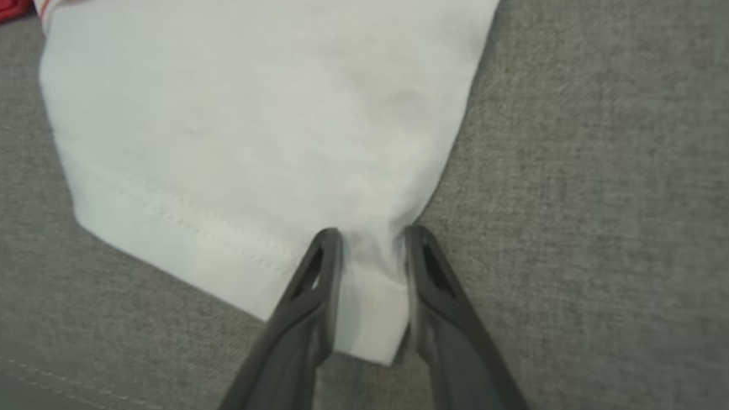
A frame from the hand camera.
The surface at x=209, y=370 appears at a camera distance of 4.1 in.
From the look of it, the surface at x=236, y=326 is 4.0 in from the camera.
Measured point to point, the surface at x=241, y=33 and the surface at x=271, y=202 are 1.9 in apart.
Seen from the camera, the surface at x=515, y=80 lies at a depth of 3.7 in.
